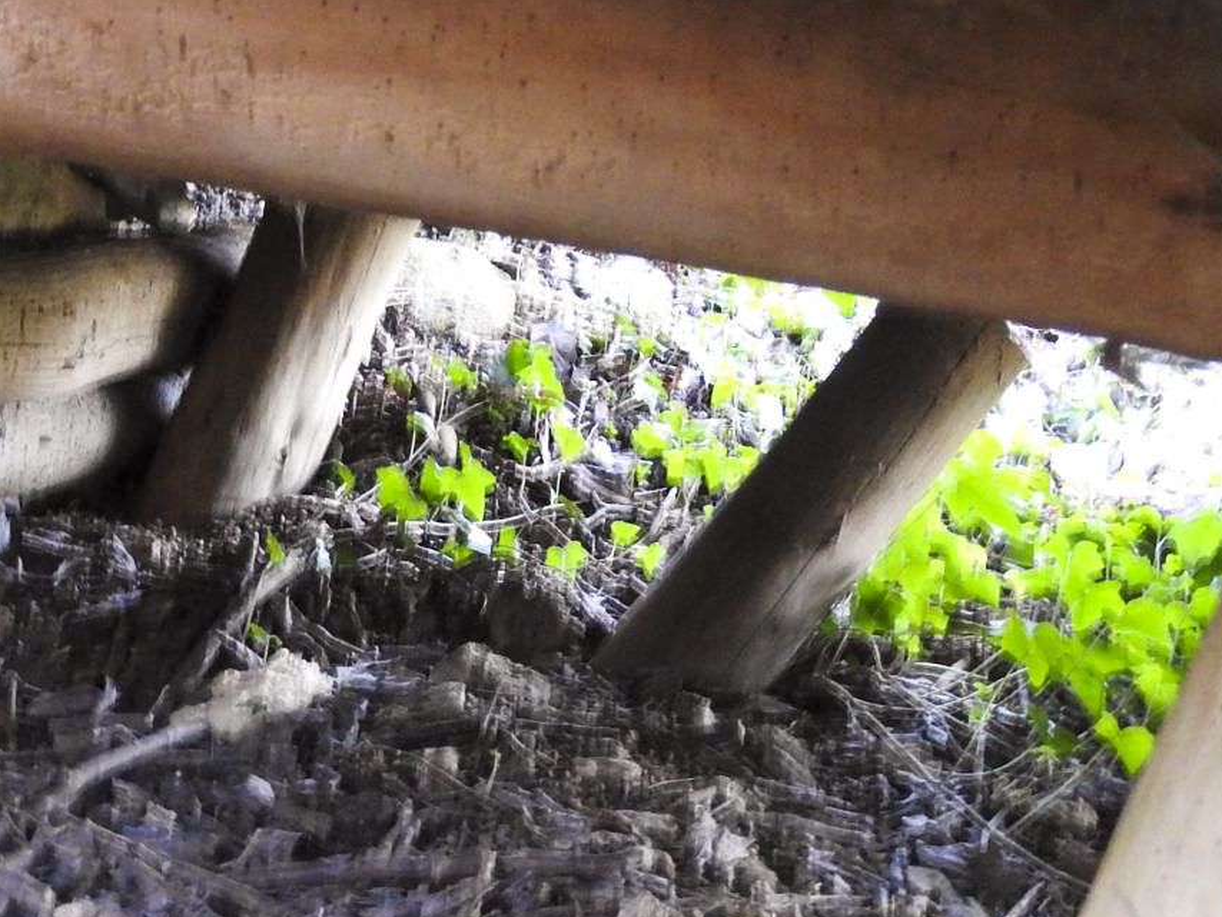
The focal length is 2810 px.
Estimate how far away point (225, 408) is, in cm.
182.6
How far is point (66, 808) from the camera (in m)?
1.466
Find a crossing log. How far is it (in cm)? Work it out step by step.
Position in the image: (819, 501)
Edge pixels: (664, 671), (989, 321)
Span in pixels = √((989 - 664)² + (671 - 321)²) = 478 px
Actual span ≈ 28.4 cm
Depth = focal length × actual span / span in pixels = 2810 × 28.4 / 478 = 167.0 cm
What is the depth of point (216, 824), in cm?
148.0
